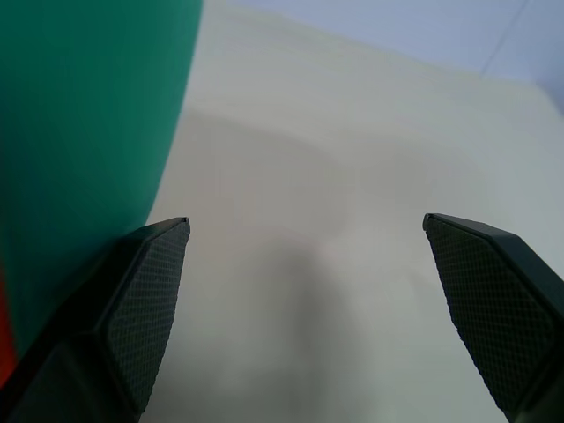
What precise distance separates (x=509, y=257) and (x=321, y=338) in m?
0.072

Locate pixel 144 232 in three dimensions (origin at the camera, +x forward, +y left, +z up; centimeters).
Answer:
(7.6, 2.9, -0.5)

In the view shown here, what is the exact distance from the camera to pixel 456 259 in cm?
8.4

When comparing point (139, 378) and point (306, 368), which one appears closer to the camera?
point (139, 378)

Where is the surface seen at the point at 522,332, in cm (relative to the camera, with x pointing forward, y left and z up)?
(6.2, -4.4, -2.2)

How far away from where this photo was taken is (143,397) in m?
0.067

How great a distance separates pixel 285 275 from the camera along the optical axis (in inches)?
5.32

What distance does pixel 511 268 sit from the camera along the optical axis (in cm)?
6.4

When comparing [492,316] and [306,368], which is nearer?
[492,316]

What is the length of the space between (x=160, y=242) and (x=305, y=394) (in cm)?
6.8

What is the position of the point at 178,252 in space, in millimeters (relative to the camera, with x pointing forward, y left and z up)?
(90, 26, -11)

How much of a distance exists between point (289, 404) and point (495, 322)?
6.4 cm

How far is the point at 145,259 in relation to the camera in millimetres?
68

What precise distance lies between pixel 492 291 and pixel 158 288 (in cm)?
6.9

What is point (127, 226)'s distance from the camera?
0.083m

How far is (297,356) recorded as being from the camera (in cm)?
11.5

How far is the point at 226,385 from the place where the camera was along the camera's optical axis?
100 mm

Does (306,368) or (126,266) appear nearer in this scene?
(126,266)

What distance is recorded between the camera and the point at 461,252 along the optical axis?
81mm
